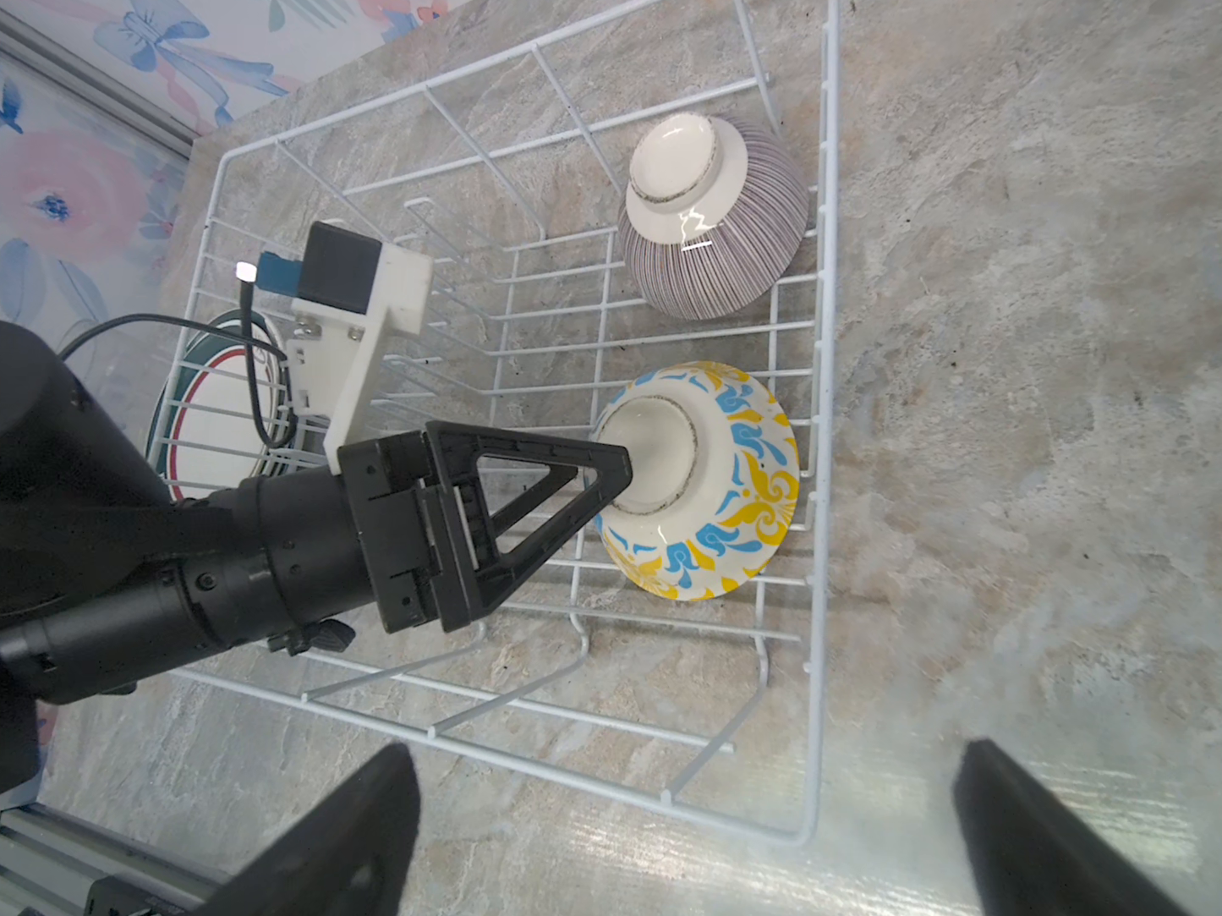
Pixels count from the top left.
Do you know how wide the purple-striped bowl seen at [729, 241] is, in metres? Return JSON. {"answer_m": 0.096}
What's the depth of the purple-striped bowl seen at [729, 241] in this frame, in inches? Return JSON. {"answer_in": 11.1}
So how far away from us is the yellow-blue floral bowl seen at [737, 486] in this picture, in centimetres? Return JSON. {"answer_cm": 24.4}
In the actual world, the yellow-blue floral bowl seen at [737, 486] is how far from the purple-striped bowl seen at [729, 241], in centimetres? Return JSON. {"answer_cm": 11.9}
